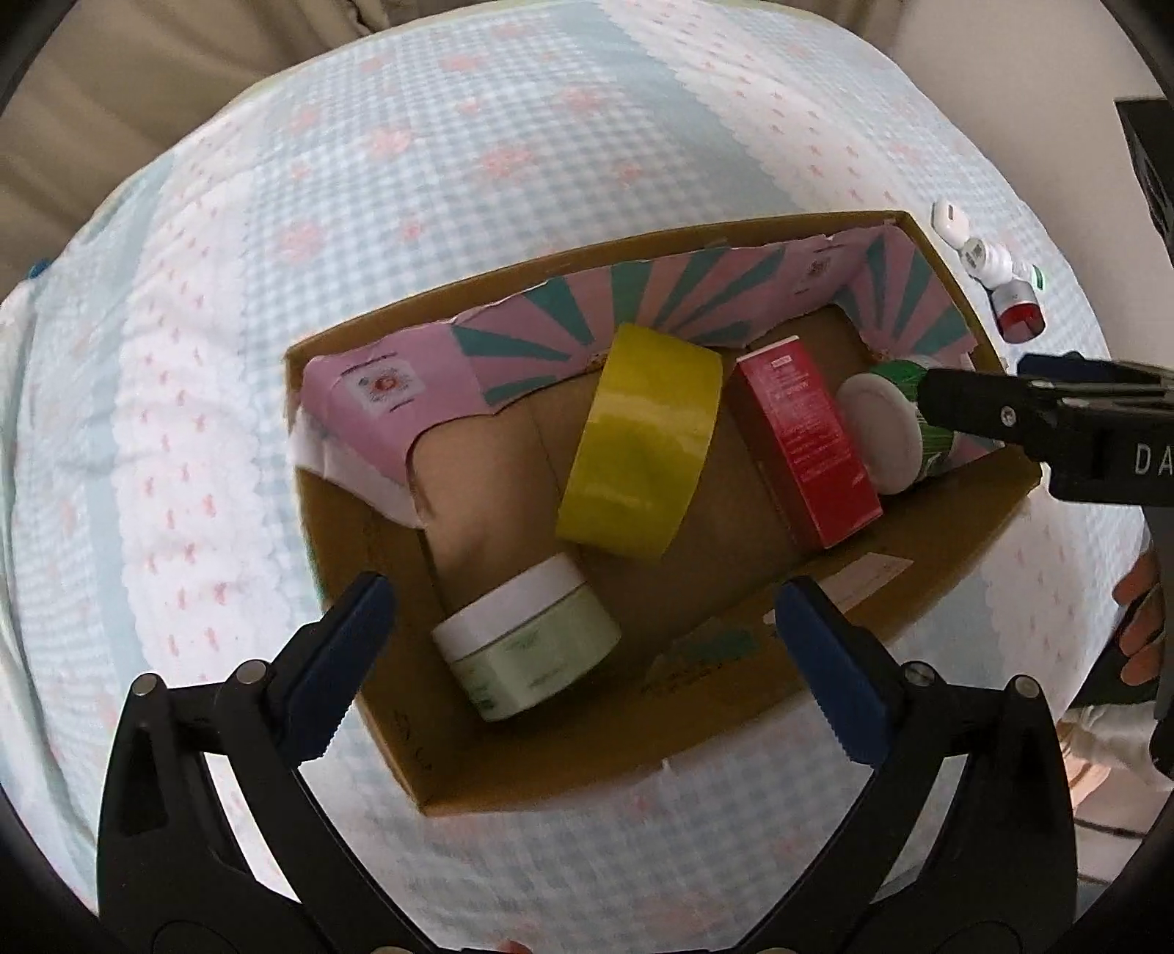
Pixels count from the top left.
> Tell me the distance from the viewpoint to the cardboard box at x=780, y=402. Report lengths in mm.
Its depth is about 202 mm.
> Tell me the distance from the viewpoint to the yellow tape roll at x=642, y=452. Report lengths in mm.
Its depth is about 145 mm.
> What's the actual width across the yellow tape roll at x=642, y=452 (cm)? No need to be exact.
Somewhere near 4 cm.
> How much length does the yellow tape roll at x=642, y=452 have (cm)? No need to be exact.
Somewhere around 8 cm.
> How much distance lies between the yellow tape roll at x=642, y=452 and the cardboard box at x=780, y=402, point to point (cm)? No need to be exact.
Close to 10 cm.
